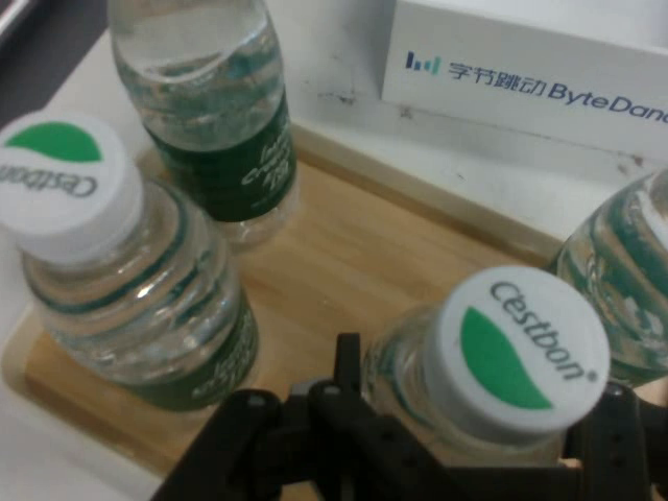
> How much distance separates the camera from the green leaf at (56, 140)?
I'd estimate 14 cm.
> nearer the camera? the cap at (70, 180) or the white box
It's the cap.
